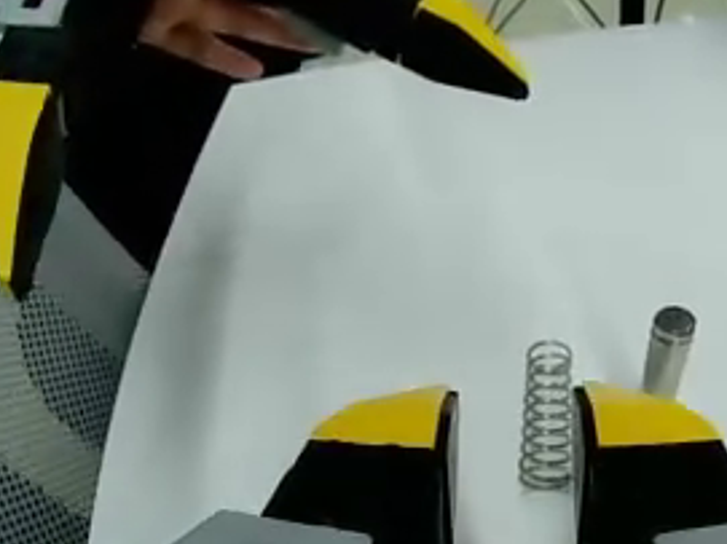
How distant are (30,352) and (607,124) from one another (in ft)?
1.071

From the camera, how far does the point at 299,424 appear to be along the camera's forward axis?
7.86 inches

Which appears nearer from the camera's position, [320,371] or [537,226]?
[320,371]

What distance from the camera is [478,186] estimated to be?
0.938 feet

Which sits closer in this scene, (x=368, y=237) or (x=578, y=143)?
(x=368, y=237)

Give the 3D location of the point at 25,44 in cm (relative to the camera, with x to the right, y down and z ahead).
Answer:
(-9.0, -5.0, 11.9)

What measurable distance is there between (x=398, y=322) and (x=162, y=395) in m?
0.102

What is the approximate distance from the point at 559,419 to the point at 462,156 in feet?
0.590

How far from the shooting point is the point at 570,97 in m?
0.341

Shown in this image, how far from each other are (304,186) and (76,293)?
5.51 inches

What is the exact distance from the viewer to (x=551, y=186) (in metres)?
0.274

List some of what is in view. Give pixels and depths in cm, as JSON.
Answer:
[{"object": "spring", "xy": [543, 416], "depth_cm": 17.2}, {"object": "pin", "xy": [669, 347], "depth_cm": 12.7}]

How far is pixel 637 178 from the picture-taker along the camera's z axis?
0.865 feet

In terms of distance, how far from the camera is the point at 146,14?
0.686 feet

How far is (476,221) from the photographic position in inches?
10.42

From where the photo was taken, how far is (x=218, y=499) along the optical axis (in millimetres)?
181

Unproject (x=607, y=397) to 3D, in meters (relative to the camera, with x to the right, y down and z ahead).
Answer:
(0.044, 0.026, 0.100)

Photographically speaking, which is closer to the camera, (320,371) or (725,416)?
(725,416)
